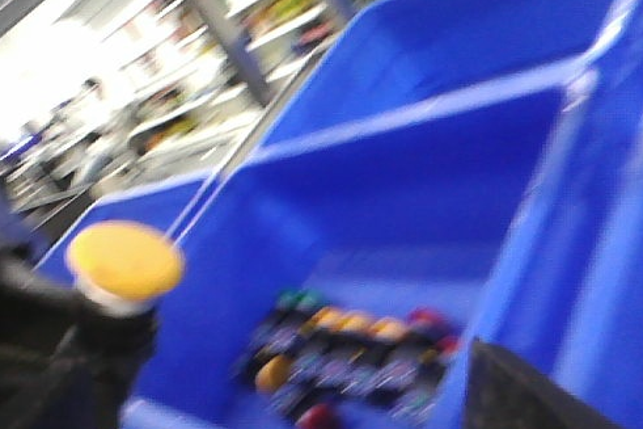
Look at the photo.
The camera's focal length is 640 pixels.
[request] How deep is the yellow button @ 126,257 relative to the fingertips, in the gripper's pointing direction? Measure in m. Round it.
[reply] 0.10 m.
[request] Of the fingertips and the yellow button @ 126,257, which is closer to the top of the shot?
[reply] The yellow button @ 126,257.
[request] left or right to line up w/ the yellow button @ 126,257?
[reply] Left.
